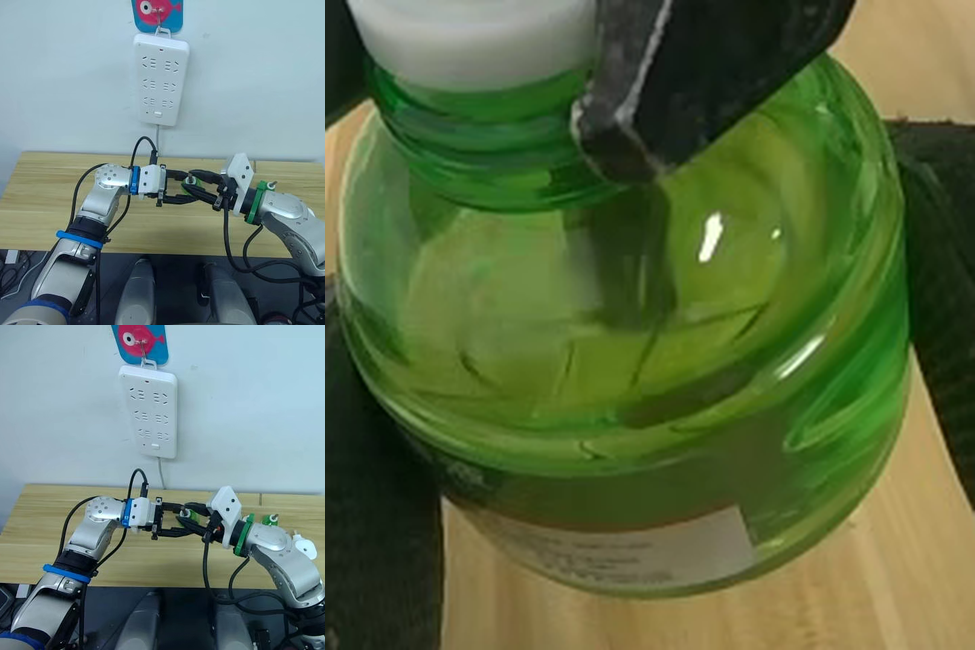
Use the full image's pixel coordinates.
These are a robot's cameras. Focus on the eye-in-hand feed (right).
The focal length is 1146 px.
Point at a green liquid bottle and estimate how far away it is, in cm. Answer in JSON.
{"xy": [622, 335], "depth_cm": 7.1}
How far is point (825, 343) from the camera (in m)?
0.074
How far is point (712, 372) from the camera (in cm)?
7.2
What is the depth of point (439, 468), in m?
0.080
